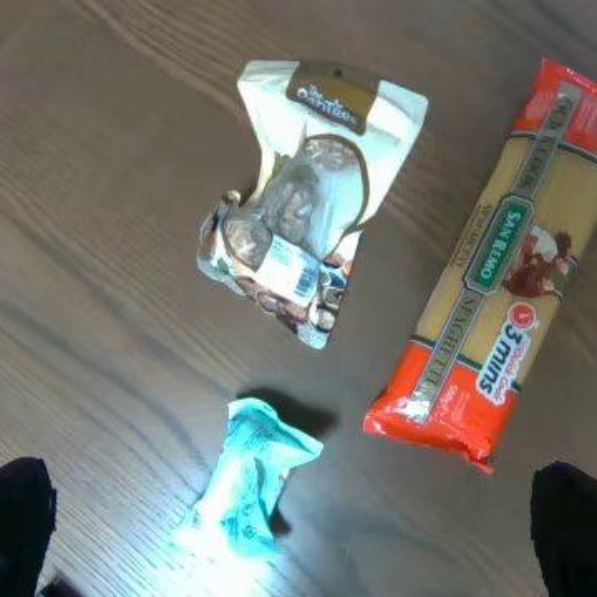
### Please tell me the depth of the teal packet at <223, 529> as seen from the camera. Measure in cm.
37.5 cm.

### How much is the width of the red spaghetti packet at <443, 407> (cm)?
8.5 cm.

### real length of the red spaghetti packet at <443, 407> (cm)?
30.5 cm.

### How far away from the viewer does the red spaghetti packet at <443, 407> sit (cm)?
38.4 cm.

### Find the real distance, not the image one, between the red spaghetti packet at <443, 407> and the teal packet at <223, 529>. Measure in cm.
17.7 cm.

